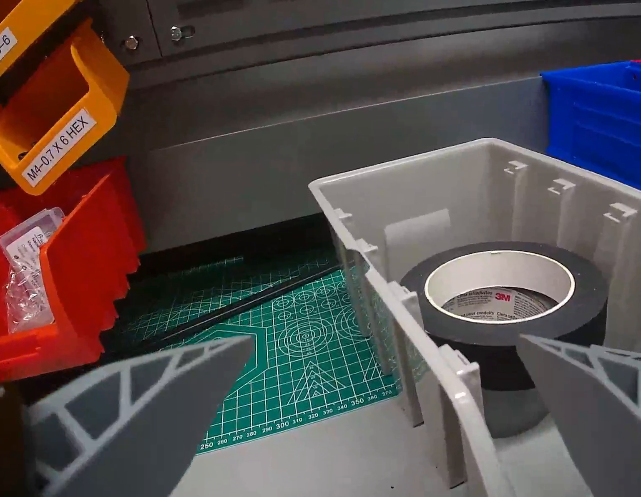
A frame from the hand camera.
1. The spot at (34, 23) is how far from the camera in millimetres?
I'd say 218mm.
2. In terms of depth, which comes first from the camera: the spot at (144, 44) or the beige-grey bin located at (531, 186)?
The closer one is the beige-grey bin located at (531, 186).
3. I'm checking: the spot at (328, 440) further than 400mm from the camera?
No.
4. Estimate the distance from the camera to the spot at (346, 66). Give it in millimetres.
Estimated at 335mm.
